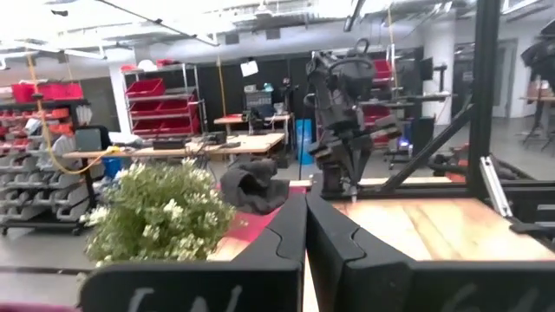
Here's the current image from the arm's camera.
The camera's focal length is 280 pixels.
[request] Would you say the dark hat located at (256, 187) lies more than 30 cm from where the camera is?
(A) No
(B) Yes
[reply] B
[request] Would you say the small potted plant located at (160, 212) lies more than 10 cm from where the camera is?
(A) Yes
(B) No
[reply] A
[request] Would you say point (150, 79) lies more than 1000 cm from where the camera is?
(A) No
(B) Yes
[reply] A
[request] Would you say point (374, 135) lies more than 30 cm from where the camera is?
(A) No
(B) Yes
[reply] B
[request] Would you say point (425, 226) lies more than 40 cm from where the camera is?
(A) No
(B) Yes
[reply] B
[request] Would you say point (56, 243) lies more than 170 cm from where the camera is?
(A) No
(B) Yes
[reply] B
